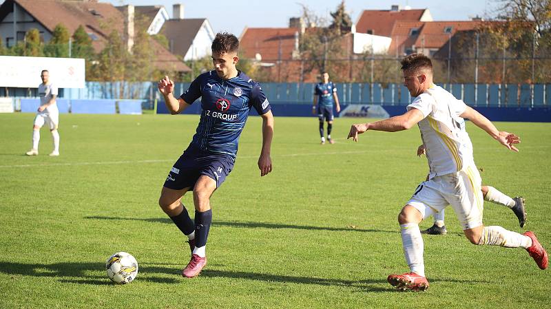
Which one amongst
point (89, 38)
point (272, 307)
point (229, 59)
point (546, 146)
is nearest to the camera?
point (272, 307)

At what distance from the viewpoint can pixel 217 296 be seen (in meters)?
5.77

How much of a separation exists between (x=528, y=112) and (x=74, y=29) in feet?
139

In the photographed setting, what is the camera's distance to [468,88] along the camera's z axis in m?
42.7

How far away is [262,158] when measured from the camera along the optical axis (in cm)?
688

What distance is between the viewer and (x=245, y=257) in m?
7.20

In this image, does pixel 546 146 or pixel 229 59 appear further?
pixel 546 146

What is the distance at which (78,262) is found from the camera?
22.6ft

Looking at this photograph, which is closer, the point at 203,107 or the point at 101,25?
the point at 203,107

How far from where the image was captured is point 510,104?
134ft

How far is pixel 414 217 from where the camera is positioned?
596 centimetres

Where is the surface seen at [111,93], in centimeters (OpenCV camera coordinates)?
(-1242, -460, 5572)

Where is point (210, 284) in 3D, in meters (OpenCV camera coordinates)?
(-0.55, 1.09, 6.16)

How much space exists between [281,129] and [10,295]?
26348 millimetres

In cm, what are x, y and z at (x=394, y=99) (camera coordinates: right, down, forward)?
(731, -339, 4512)

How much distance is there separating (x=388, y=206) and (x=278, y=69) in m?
43.0

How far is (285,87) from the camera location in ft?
165

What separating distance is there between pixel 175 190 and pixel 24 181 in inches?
288

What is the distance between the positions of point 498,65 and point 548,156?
80.9ft

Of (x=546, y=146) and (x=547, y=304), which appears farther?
(x=546, y=146)

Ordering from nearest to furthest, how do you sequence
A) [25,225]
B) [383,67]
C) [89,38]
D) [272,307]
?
[272,307], [25,225], [383,67], [89,38]

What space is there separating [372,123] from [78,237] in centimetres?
401

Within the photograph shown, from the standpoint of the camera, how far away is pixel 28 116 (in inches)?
1553
